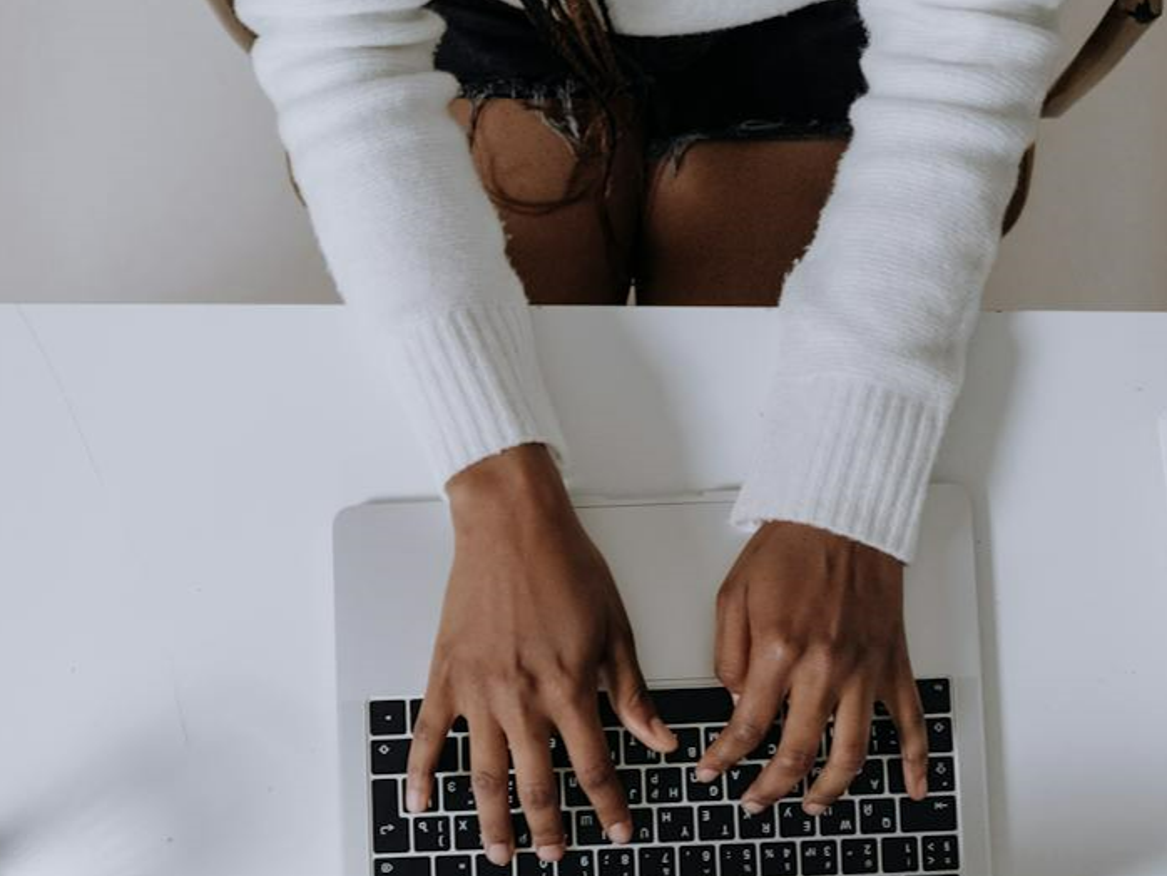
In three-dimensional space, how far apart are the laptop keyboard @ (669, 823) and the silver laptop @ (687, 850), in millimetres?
15 mm
